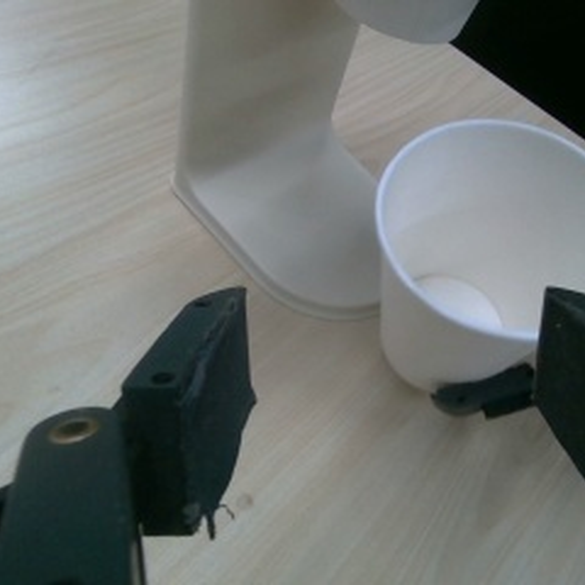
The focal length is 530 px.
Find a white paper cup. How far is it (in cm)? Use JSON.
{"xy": [508, 218], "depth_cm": 22.1}
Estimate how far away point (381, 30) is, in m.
0.185
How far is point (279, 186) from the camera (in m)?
0.288
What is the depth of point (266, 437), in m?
0.221
